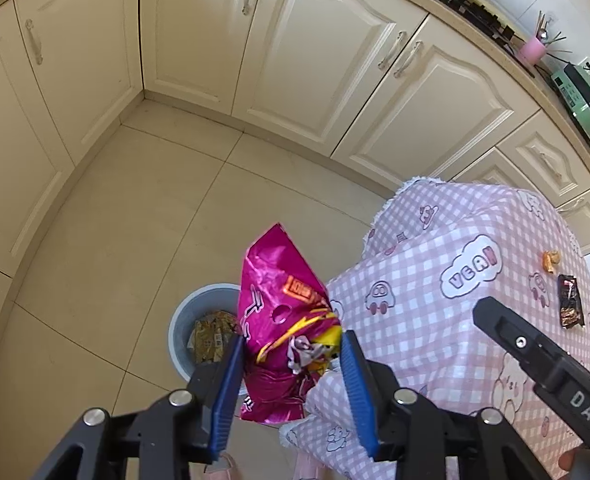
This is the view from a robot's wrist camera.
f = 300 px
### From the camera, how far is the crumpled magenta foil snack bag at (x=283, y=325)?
0.109 m

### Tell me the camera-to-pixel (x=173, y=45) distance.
0.783 m

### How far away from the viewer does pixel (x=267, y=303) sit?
0.113 m

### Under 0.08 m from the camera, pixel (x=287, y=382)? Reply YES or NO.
NO

